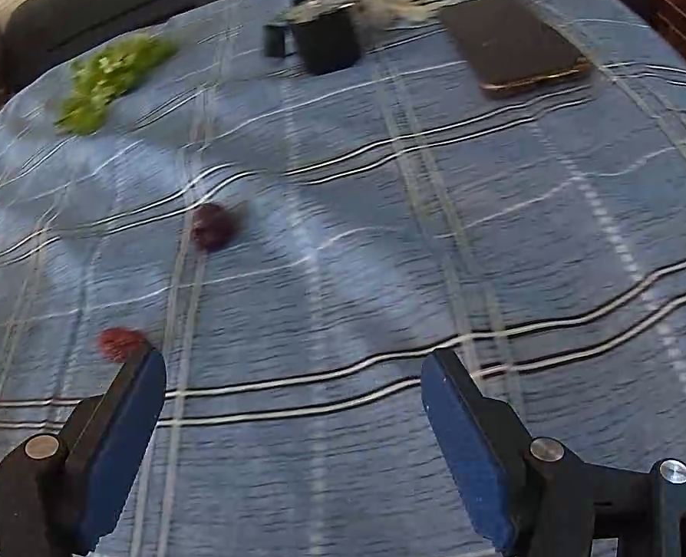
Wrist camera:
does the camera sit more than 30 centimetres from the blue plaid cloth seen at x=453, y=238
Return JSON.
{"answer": false}
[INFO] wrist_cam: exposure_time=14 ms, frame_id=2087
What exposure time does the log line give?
The log line gives an exposure time of 14 ms.
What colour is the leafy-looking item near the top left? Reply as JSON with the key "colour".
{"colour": "green"}
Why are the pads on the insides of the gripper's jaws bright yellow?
The pads on the gripper's jaws are blue, not yellow.
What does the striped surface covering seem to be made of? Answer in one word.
Fabric
